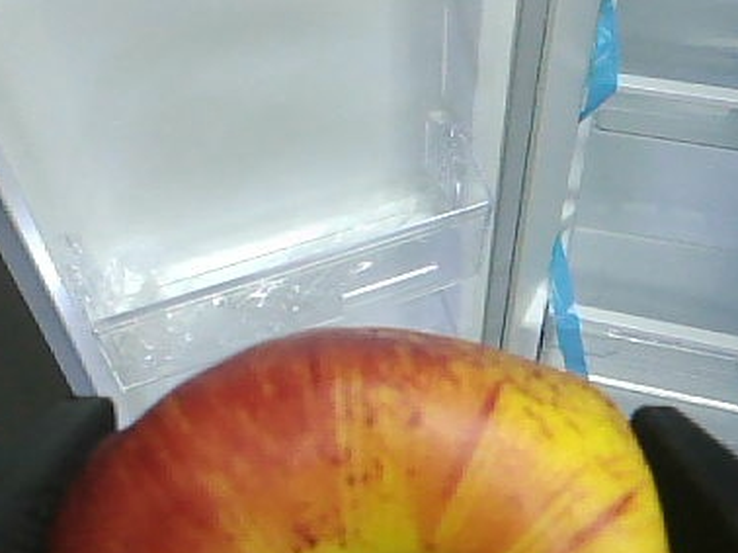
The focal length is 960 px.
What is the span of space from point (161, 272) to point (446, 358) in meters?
0.59

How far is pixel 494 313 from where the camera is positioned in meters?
0.89

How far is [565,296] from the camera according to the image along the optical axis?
105.0 cm

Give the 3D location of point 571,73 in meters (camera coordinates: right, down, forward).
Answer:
(0.176, -0.178, 0.832)

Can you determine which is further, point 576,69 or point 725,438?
point 725,438

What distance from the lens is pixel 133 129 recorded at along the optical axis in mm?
585

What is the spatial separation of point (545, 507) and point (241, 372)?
0.111 feet

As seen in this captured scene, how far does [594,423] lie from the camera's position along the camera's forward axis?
0.337 ft

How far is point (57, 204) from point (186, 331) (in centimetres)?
11.7

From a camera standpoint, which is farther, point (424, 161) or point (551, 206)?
point (551, 206)

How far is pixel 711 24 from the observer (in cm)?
122.2

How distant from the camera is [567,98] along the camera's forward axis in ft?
2.79

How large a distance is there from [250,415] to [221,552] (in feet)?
0.04

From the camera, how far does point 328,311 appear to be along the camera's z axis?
2.234ft

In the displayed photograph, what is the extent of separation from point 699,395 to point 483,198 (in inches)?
23.24

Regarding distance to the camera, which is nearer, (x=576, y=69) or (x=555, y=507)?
(x=555, y=507)

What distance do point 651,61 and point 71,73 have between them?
0.95 m

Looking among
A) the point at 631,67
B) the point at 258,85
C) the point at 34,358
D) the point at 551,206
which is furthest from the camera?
the point at 631,67

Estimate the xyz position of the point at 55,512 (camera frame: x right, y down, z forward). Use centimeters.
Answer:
(-3.2, 2.4, 10.0)

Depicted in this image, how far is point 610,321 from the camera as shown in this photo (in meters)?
1.05

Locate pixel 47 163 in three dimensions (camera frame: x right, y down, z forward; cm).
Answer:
(-18.9, -6.7, 56.8)

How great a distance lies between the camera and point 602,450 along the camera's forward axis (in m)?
0.10

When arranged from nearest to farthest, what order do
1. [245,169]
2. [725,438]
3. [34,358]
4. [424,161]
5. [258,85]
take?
[258,85], [245,169], [424,161], [725,438], [34,358]
